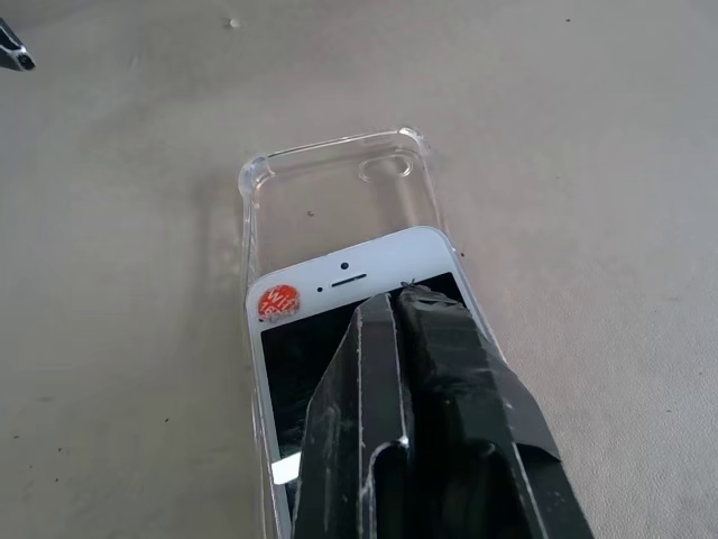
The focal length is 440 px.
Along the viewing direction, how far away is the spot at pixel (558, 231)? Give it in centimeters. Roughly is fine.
12 centimetres
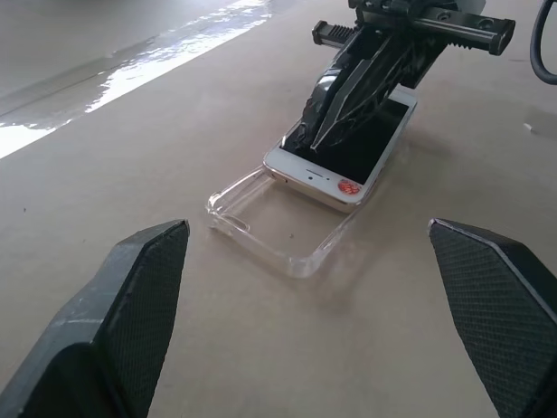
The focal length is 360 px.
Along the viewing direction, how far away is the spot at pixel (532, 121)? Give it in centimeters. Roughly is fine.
26 centimetres
